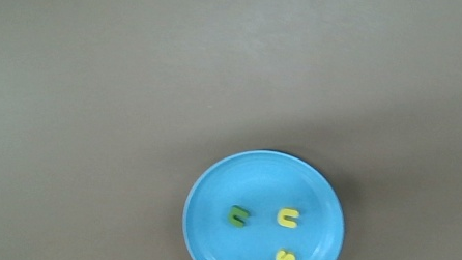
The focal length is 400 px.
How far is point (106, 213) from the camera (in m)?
0.54
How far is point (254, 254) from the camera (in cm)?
52.2
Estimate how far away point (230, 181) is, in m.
0.50
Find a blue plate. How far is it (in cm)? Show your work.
Pixel: (244, 253)
Edges: (183, 225), (343, 225)
Size in pixels = 343 − 183 = 160 px
Real size ≈ 19.7 cm
Distance = focal length × real size / size in pixels = 400 × 19.7 / 160 = 49.2 cm
